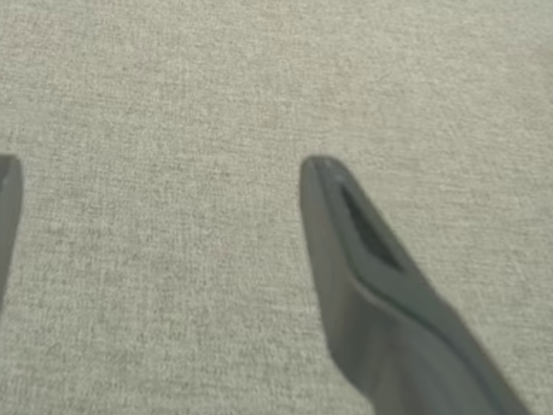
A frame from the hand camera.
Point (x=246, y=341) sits 193 mm from the camera.
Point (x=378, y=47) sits 313 mm from the camera.
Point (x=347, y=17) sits 330 mm from the camera.
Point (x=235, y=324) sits 195 mm from the camera.
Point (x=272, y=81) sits 275 mm from the camera.
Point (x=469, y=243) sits 240 mm from the camera.
